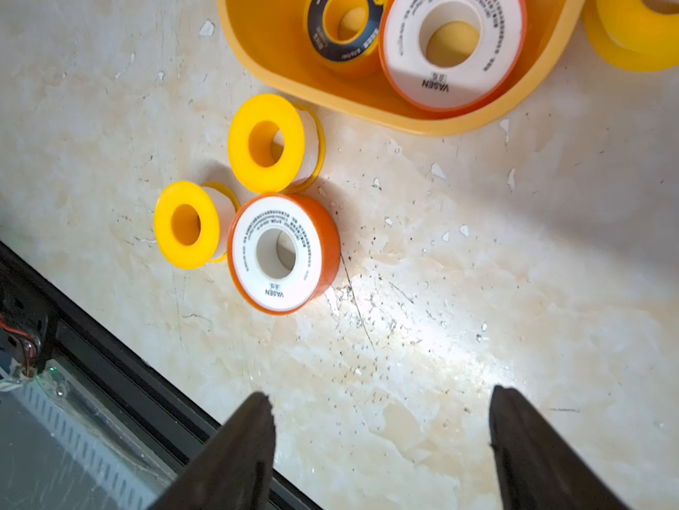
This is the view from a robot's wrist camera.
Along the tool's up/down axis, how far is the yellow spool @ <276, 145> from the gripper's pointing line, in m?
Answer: From the hand camera's perspective, the yellow spool @ <276, 145> is offset from the gripper centerline by 0.023 m up.
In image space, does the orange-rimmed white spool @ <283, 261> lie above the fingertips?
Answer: Yes.
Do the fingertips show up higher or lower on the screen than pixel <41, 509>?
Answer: The fingertips are higher in the 2D image.
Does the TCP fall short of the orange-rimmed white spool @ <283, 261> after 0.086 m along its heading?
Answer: Yes.
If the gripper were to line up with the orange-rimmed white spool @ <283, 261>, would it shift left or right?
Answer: Measured against the claw, the orange-rimmed white spool @ <283, 261> lies left.
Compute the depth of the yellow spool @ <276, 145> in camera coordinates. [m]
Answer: Measured from the camera, the yellow spool @ <276, 145> is 0.232 m away.
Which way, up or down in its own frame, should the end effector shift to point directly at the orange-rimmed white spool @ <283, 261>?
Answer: In gripper coordinates, the vertical direction toward the orange-rimmed white spool @ <283, 261> is down.
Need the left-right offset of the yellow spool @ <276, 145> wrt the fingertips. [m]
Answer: The lateral move that lines the hand up with the yellow spool @ <276, 145> is 0.074 m to the left.
